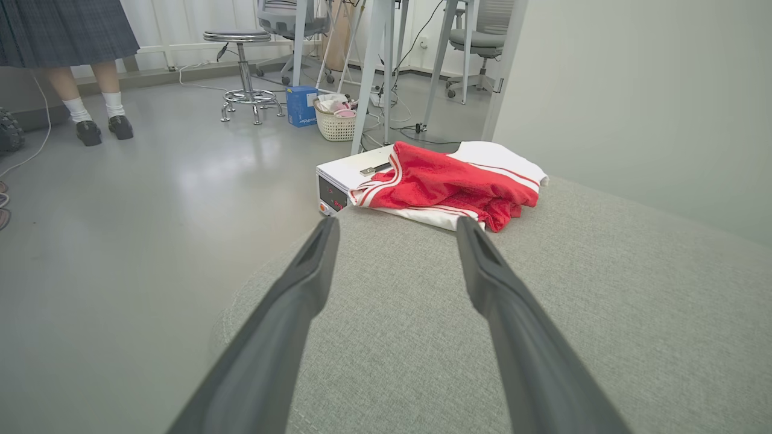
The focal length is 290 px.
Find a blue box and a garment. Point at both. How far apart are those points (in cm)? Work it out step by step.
Blue box: pixel (301, 94), depth ≈ 156.1 cm
Garment: pixel (478, 182), depth ≈ 31.7 cm
Offset across the image ≈ 79.1 cm
Depth offset = 156.1 - 31.7 = 124.4 cm
Distance = √(offset across the image² + depth offset²) = √(79.1² + 124.4²) = 147.4 cm
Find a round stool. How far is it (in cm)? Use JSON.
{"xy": [253, 97], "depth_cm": 166.9}
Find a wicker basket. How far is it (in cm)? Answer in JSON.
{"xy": [336, 127], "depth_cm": 144.5}
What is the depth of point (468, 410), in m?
0.198
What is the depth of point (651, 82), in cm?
53.7
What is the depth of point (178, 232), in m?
0.917
